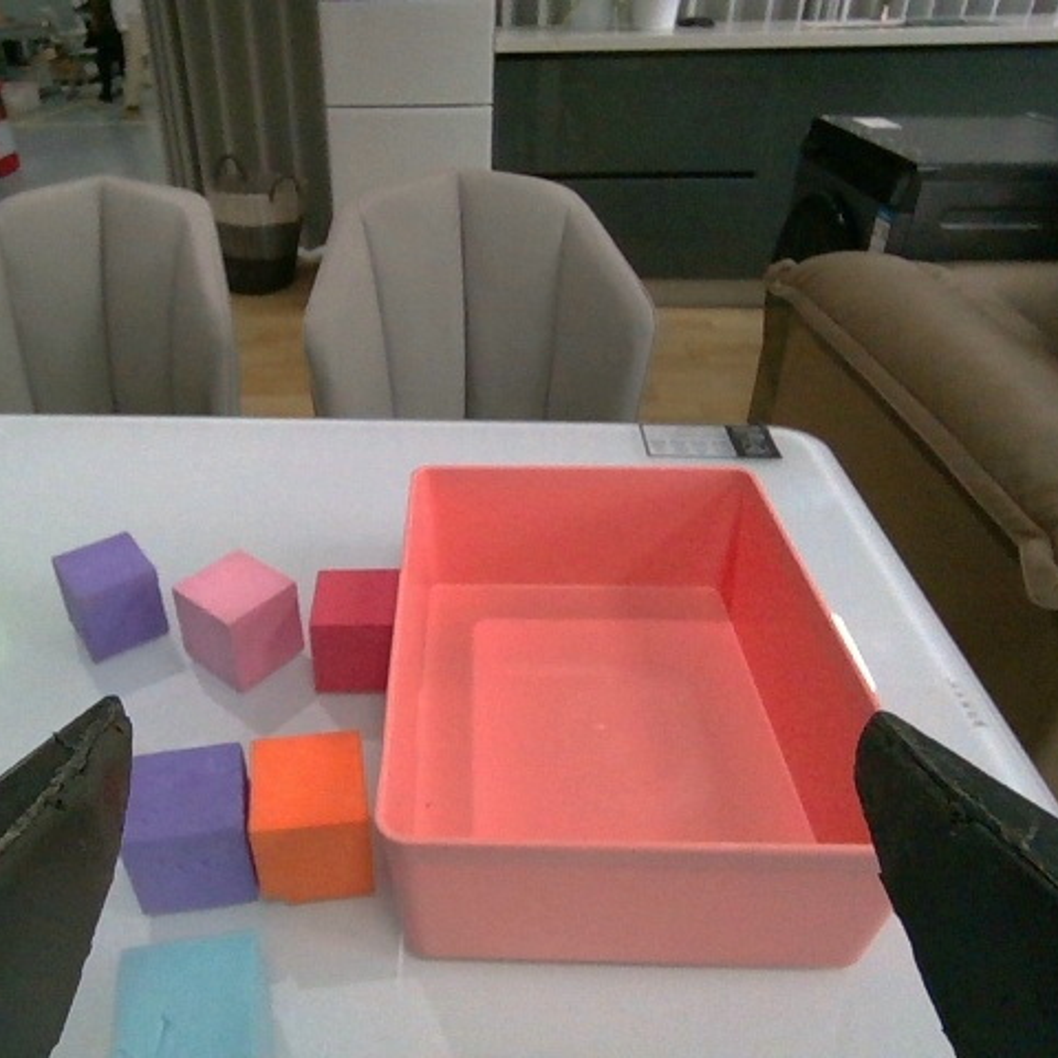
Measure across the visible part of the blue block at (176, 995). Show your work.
Actual span ≈ 6.1 cm
Endpoints: (117, 995), (267, 995)
Span in the image = 267 − 117 = 150 px
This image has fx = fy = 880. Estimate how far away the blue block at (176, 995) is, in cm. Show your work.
Distance = focal length × actual span / span in the image = 880 × 6.1 / 150 = 35.8 cm
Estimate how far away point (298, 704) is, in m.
0.59
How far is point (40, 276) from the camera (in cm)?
120.3
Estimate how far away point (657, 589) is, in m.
0.68
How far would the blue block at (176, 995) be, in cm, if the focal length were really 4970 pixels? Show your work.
Distance = focal length × actual span / span in the image = 4970 × 6.1 / 150 = 202.1 cm
